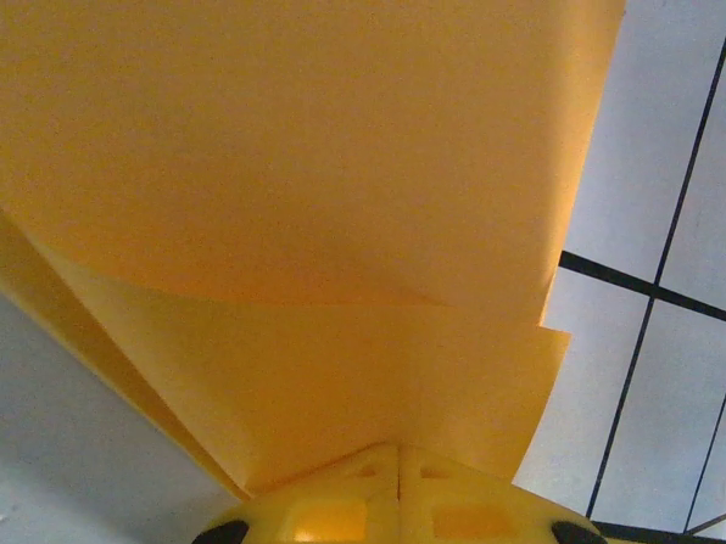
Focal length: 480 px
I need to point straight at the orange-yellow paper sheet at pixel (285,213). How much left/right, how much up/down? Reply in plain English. Before approaching the orange-yellow paper sheet at pixel (285,213), the arm must first move 0.6 in left and 2.1 in up.
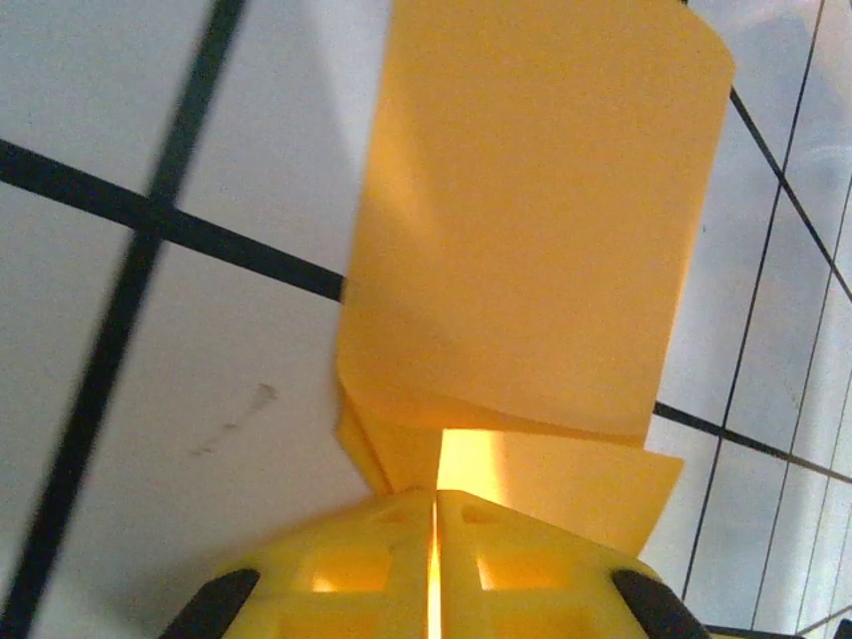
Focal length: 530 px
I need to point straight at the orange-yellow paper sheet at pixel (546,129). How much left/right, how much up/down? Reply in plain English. Before approaching the orange-yellow paper sheet at pixel (546,129), the arm must first move 0.9 in right and 2.4 in up.
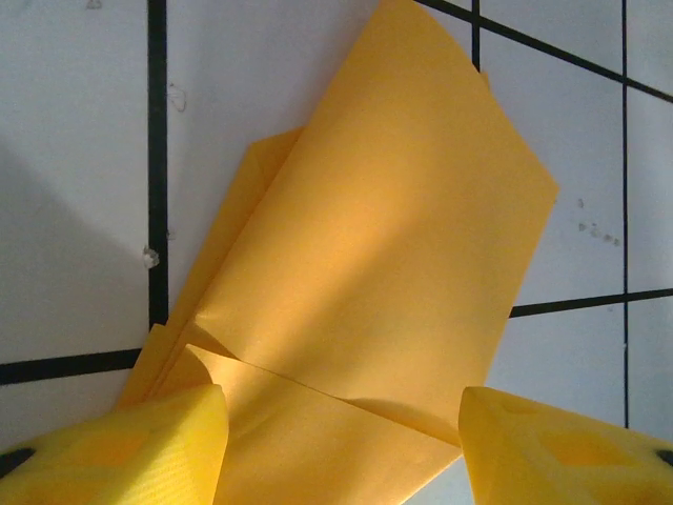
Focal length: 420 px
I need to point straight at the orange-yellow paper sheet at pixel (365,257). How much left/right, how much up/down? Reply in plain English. Before approaching the orange-yellow paper sheet at pixel (365,257), the arm must first move 0.3 in right and 0.8 in up.
